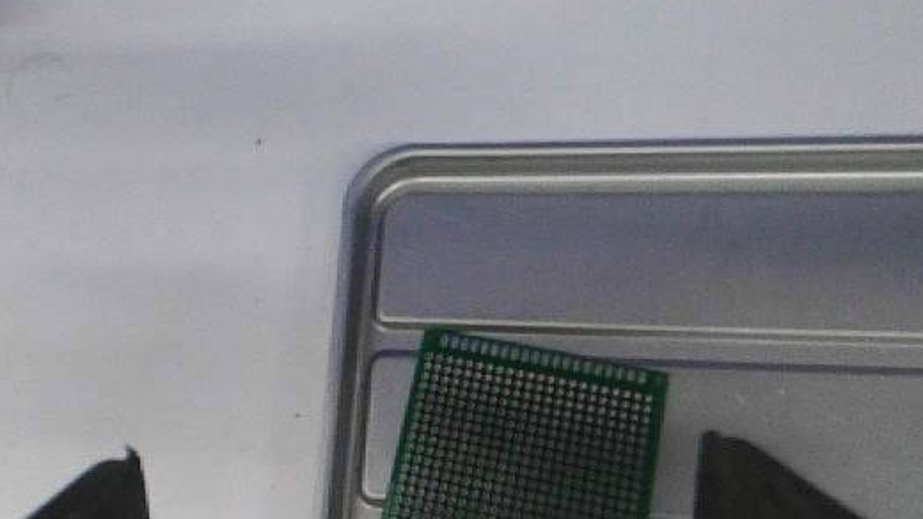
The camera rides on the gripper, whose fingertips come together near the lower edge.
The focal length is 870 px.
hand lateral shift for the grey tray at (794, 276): Right: 91 mm.
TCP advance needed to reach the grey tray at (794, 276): 104 mm.
